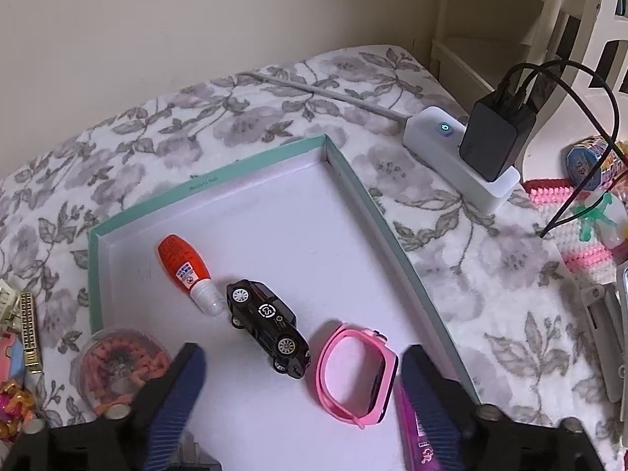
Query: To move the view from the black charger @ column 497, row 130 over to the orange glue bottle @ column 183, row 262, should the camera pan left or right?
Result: Left
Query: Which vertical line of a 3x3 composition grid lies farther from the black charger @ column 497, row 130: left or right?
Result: Left
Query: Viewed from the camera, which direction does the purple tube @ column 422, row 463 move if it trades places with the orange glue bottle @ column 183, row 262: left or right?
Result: Left
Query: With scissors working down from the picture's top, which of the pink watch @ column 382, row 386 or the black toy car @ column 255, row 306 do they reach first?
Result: The black toy car
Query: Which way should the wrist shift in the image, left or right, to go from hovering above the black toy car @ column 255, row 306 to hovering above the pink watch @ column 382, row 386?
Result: Right
